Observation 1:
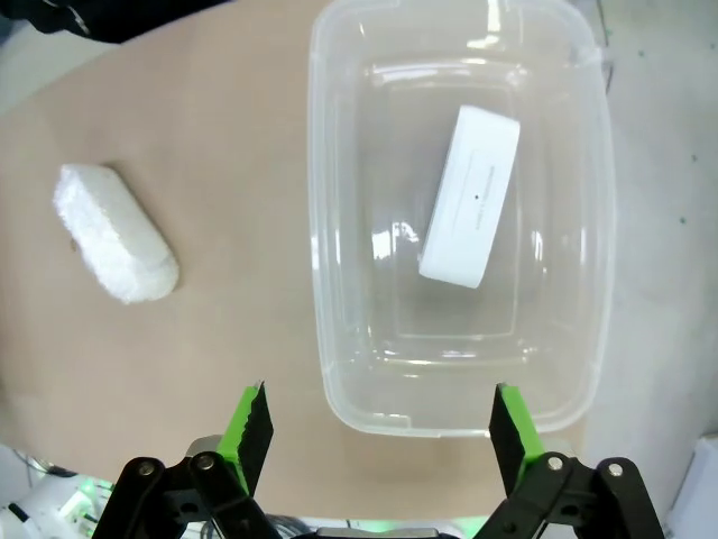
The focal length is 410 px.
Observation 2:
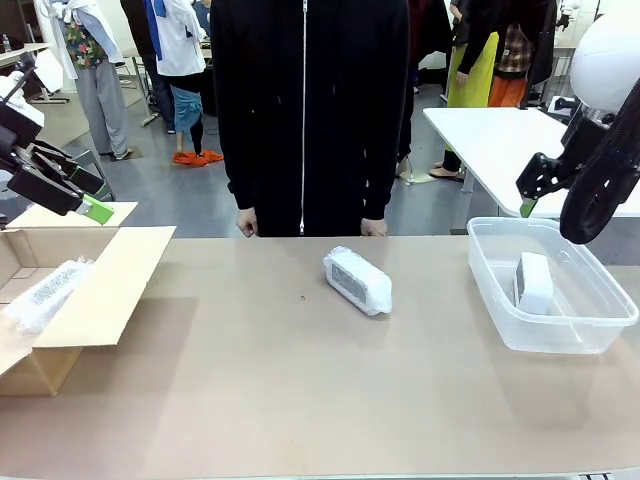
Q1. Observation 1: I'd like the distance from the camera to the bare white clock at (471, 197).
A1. 28.5 centimetres

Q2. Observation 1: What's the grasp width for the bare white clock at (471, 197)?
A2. 4.9 centimetres

